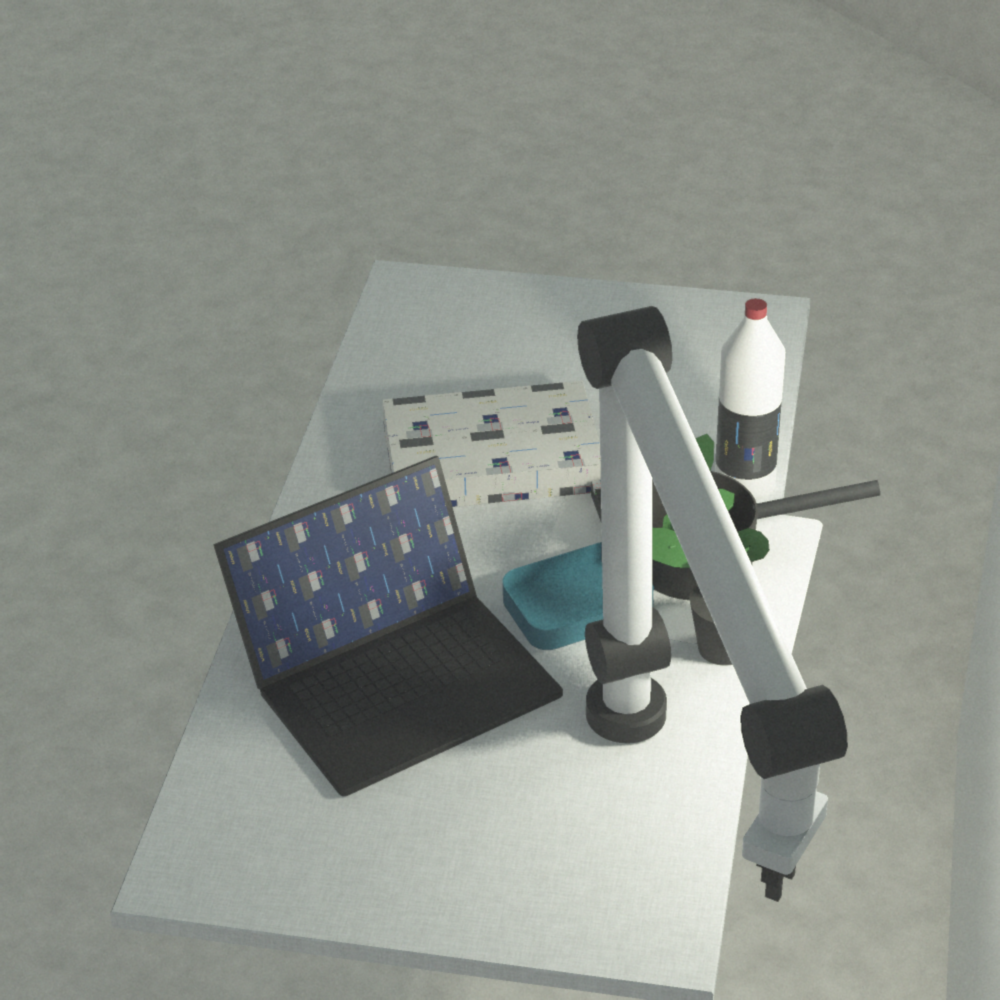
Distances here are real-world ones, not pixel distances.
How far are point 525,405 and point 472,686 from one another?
1.822 ft

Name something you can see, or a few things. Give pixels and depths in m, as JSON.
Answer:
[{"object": "box", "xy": [499, 441], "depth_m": 3.309}, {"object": "bottle", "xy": [750, 402], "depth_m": 3.164}]

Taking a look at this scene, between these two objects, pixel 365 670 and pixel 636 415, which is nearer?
pixel 636 415

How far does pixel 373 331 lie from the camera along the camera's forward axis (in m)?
3.618

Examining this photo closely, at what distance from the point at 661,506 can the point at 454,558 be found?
318 mm

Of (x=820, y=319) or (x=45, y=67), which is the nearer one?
(x=820, y=319)

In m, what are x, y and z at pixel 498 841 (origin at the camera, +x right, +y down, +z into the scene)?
(-0.002, 0.415, 2.786)

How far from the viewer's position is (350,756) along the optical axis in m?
2.885

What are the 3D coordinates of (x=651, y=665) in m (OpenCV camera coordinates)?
(0.188, 0.206, 2.847)

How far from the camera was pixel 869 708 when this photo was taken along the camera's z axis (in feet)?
14.040

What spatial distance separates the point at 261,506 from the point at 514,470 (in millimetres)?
1599

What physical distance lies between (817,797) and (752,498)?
0.734m

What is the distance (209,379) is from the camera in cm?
511.6

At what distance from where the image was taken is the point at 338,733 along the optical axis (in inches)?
114.81

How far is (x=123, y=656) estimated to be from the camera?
4.426 m

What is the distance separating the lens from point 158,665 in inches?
173.43

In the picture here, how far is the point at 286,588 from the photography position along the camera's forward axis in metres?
2.979

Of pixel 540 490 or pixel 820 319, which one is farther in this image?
pixel 820 319
